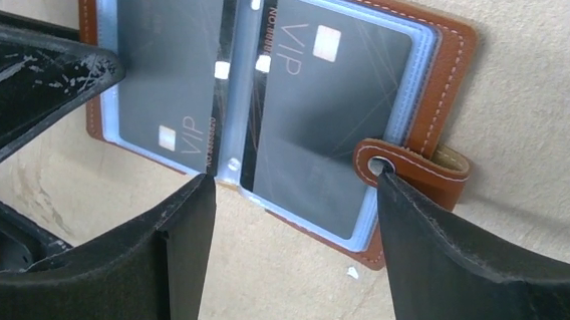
TCP to the wallet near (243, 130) along tool axis (centimetres):
3.2
hand lateral shift for the wallet (centimetres; use signs: + is right):
-2.1
